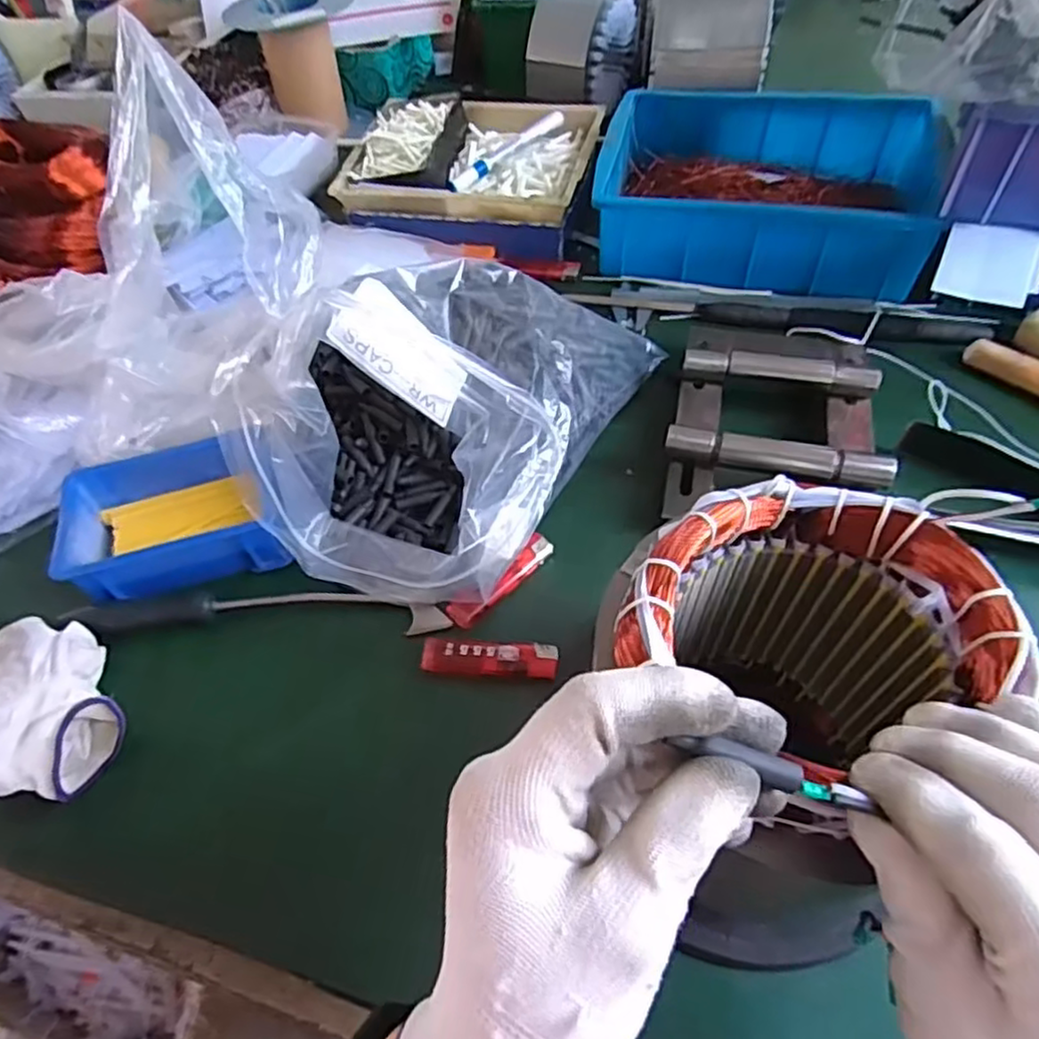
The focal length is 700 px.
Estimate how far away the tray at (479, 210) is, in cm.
70.8
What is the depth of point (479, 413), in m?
0.42
